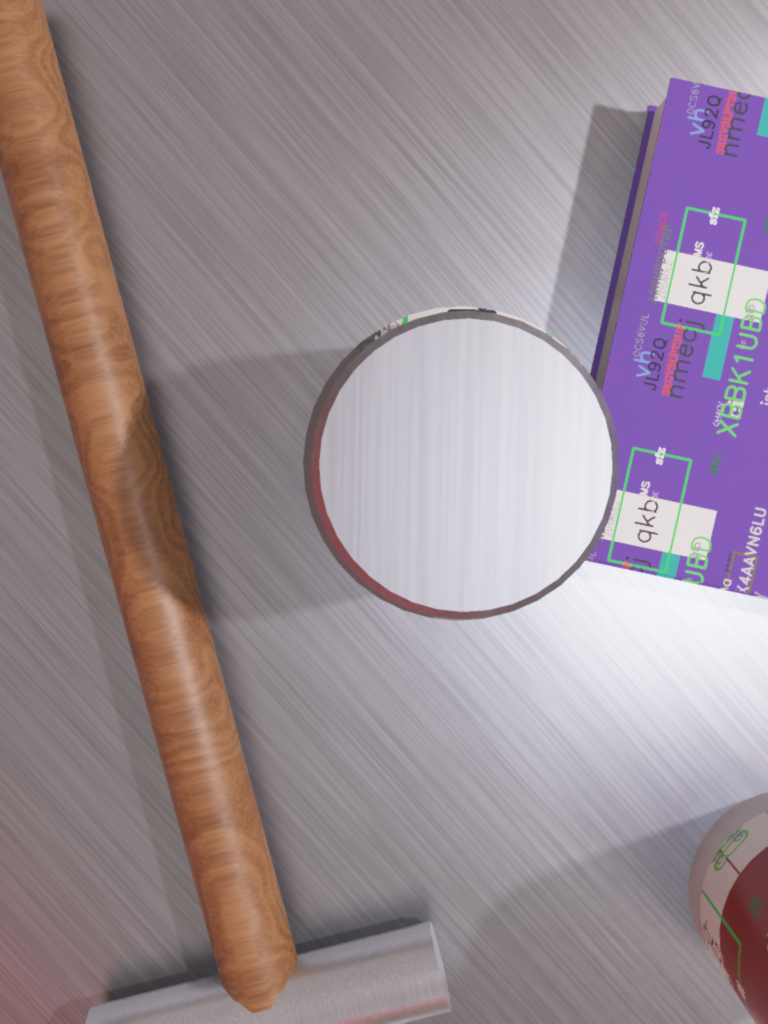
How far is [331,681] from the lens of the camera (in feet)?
1.237

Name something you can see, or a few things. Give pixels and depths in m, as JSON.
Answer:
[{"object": "jar", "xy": [461, 463], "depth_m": 0.264}]

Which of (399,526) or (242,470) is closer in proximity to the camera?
(399,526)

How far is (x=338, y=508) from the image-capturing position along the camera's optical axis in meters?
0.264

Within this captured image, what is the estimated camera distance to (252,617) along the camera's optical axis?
376 millimetres

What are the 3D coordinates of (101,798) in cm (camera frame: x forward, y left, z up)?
(37.9, 9.1, -9.2)

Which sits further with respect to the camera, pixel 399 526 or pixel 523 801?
pixel 523 801

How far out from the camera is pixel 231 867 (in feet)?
1.163

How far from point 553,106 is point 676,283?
0.072 metres

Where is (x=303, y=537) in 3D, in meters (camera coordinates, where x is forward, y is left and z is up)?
(0.374, 0.026, -0.008)

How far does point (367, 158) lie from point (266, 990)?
0.257 meters

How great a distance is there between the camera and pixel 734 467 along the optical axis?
34.4 centimetres

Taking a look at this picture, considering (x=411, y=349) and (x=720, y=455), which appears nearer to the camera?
(x=411, y=349)

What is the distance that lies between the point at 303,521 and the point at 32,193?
126 mm

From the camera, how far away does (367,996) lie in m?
0.356

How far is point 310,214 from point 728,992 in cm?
28.3

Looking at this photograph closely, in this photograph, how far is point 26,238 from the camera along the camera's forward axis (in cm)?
34.7

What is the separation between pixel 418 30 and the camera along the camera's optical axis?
0.365 meters
